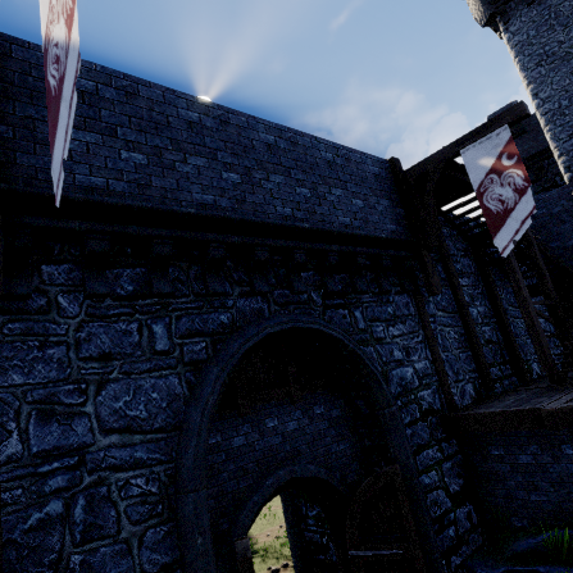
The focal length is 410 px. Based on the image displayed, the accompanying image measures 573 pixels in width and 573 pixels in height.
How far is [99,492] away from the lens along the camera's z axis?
16.4 ft

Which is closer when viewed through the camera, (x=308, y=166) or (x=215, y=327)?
(x=215, y=327)

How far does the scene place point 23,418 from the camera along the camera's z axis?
4.69 meters

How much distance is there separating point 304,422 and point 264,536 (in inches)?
405

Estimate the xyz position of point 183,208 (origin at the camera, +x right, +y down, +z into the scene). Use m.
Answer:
(-1.68, -1.28, 6.52)

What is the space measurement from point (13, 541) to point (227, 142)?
6.79 meters

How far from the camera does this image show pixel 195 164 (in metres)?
7.06

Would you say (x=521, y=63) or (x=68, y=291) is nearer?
(x=68, y=291)

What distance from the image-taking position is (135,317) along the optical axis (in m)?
5.99

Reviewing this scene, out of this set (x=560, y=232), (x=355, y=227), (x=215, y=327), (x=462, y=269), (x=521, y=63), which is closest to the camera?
(x=215, y=327)

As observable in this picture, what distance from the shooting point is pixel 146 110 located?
671cm

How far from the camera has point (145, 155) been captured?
6418 mm

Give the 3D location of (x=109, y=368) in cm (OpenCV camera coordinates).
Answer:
(-246, 113, 552)

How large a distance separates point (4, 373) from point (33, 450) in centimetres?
98

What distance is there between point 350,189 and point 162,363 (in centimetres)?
637

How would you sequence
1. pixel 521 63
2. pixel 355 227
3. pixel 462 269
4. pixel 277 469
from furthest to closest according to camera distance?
1. pixel 521 63
2. pixel 462 269
3. pixel 355 227
4. pixel 277 469

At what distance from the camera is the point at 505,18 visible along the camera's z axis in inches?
760

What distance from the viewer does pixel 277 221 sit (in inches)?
311

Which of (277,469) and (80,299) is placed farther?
(277,469)

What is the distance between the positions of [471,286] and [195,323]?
1037cm

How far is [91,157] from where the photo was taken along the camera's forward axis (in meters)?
5.78

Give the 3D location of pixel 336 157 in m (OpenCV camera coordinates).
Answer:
(1.20, -3.21, 10.15)

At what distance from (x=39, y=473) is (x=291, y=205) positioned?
6.18 metres
